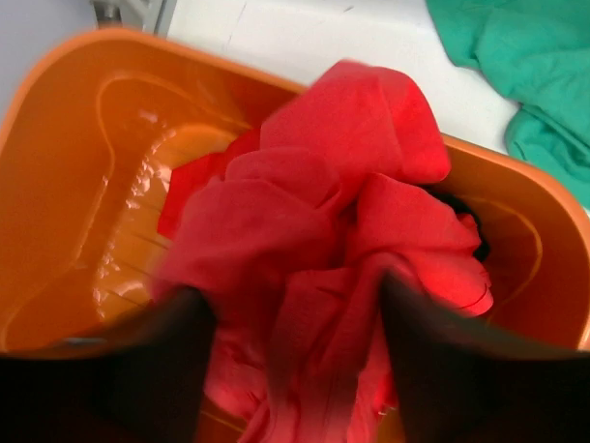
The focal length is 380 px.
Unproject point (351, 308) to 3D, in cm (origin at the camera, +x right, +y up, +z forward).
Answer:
(2.0, -3.0, 13.1)

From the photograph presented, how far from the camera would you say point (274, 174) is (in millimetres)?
154

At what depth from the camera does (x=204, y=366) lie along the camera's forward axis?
0.104 metres

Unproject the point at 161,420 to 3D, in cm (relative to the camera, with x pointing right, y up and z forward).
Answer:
(-2.6, -3.9, 7.3)

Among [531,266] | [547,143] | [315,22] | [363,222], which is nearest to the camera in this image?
[363,222]

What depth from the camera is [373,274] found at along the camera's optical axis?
0.137 metres

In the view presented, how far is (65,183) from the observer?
0.312 metres

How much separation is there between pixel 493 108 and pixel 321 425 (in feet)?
1.188

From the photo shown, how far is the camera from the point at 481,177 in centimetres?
23.2

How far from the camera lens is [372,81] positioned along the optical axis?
17.3cm

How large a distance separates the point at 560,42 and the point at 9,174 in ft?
1.550

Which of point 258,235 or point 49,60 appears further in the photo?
point 49,60

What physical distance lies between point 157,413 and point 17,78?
45.2cm

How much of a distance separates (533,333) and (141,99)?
0.343 m

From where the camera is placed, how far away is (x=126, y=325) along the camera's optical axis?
0.087 meters

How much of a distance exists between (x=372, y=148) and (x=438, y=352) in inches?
4.50

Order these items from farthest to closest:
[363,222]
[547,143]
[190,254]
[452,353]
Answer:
[547,143] → [363,222] → [190,254] → [452,353]

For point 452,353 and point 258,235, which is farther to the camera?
point 258,235

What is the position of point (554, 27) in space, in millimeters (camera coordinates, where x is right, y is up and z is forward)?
(245, 183, 352)

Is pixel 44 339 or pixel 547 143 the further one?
pixel 547 143

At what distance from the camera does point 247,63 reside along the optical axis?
1.362ft

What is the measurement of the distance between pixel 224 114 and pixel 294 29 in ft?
0.477

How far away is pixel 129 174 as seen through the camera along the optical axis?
1.244ft
